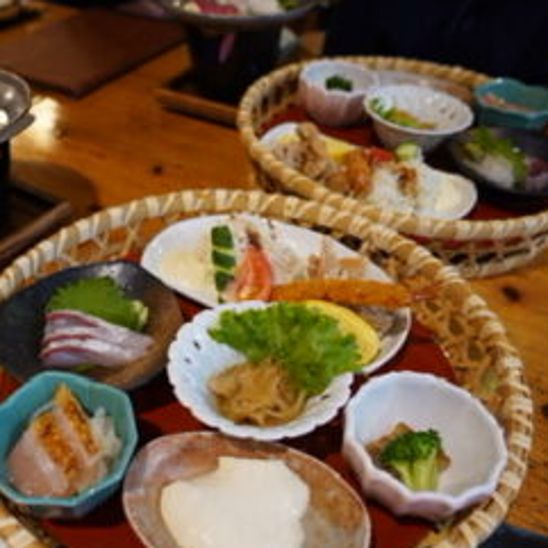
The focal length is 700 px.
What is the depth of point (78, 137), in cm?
83.3
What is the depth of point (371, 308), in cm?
52.3
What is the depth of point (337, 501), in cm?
41.0
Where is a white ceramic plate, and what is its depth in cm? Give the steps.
Location: (285, 242)
Opposite edges: (153, 239), (410, 310)
Size in pixels = √((410 - 153)² + (310 - 239)²) = 267 px
Real size ≈ 21.8 cm
Depth = focal length × real size / size in pixels = 700 × 21.8 / 267 = 57.2 cm
